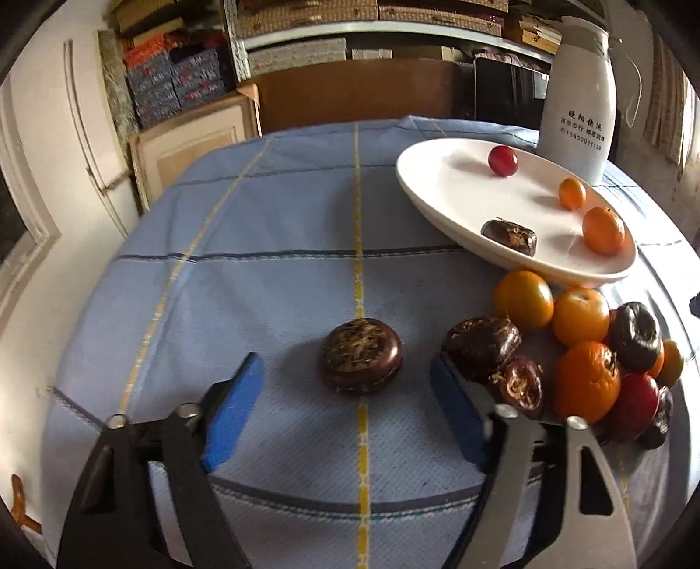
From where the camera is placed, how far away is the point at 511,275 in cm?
12.7

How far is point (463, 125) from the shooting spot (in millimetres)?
435

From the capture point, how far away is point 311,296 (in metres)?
0.175

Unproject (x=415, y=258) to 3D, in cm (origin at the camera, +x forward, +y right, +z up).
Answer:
(19.0, 5.0, 2.2)

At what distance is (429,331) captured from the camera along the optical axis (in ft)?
0.489

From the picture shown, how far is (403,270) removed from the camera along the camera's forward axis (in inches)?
7.22

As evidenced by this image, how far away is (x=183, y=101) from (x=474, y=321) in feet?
4.545

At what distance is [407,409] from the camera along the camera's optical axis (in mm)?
121

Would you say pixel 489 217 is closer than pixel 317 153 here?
Yes

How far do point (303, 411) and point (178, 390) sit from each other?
0.268ft

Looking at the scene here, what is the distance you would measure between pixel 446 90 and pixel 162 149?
1.226m

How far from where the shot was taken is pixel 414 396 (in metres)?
0.125

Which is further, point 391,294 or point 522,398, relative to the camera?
point 391,294

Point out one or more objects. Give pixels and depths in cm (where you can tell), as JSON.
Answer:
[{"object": "white oval plate", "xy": [438, 205]}, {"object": "lone dark brown round fruit", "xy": [361, 356], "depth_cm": 11.9}, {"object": "red fruit", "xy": [503, 160], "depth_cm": 24.7}, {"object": "tall white jug", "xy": [577, 100]}]

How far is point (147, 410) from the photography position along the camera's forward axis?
0.401 ft

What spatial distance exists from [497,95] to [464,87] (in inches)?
5.67

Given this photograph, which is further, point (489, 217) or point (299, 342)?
point (489, 217)

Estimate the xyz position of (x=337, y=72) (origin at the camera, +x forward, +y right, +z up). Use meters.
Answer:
(0.790, -0.030, 0.826)
